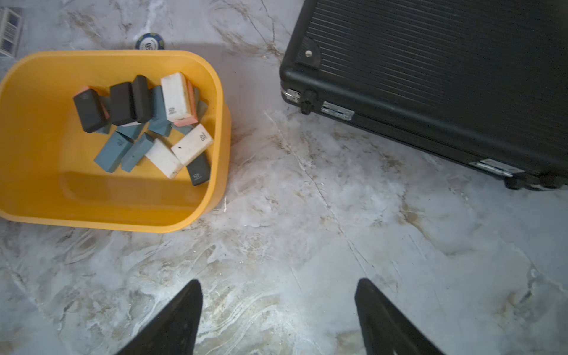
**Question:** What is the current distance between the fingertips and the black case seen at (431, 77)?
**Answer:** From the fingertips, the distance to the black case seen at (431, 77) comes to 8.1 inches.

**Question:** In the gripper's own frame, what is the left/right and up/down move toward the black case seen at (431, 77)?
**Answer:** To line the gripper up with the black case seen at (431, 77) in its own frame, it should move 5.3 inches right and 3.2 inches up.

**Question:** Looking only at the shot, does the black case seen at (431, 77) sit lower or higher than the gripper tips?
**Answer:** The black case seen at (431, 77) is higher in the shot.

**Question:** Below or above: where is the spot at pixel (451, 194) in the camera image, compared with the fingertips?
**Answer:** In the camera image, the spot at pixel (451, 194) is above the fingertips.

